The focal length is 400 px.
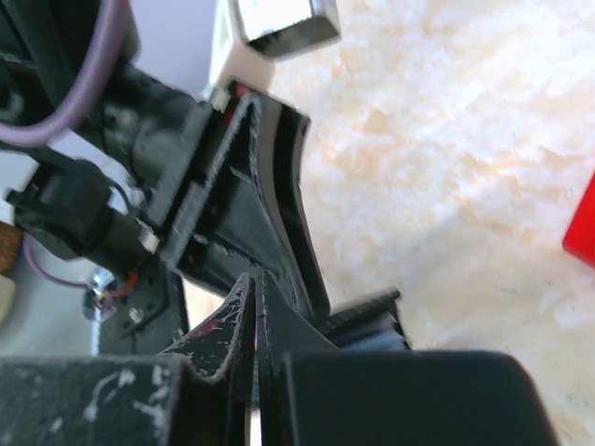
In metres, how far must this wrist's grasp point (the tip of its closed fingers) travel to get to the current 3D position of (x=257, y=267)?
0.064

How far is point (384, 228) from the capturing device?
0.992 ft

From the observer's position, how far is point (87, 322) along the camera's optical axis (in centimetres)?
45.7

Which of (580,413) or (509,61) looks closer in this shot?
(580,413)

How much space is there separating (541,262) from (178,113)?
0.217 meters

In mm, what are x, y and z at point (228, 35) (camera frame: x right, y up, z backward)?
(-33, 89, -189)

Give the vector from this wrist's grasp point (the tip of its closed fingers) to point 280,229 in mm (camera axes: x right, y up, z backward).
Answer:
(5, 18, -58)

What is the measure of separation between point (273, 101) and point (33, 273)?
62.8cm

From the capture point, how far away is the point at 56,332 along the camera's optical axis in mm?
488

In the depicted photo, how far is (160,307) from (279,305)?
0.313 meters

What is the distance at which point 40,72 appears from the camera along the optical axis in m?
0.193

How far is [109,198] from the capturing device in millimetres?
405

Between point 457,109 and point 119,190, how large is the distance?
0.388 meters

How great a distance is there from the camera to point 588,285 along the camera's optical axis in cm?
21.4

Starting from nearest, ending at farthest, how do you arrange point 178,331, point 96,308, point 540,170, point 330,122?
point 540,170 < point 178,331 < point 330,122 < point 96,308

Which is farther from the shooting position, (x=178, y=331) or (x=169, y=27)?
(x=169, y=27)

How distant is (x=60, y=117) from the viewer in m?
0.198

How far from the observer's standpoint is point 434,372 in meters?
0.034

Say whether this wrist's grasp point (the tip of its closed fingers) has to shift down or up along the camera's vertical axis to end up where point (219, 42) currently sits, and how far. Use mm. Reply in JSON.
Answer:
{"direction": "up", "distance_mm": 110}

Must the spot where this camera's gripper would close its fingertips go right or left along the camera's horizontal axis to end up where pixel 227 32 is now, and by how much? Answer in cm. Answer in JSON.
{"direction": "left", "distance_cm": 1.9}

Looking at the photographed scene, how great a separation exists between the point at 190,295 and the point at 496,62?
0.334m

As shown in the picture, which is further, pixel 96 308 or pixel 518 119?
pixel 96 308

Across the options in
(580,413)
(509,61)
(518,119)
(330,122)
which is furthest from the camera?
(330,122)

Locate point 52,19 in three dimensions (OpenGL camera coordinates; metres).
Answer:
(-0.111, 0.092, -0.173)

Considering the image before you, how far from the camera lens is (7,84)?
0.210 m

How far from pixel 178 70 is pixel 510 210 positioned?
1.816 feet

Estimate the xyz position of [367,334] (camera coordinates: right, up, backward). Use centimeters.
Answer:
(3.8, -6.0, -22.0)
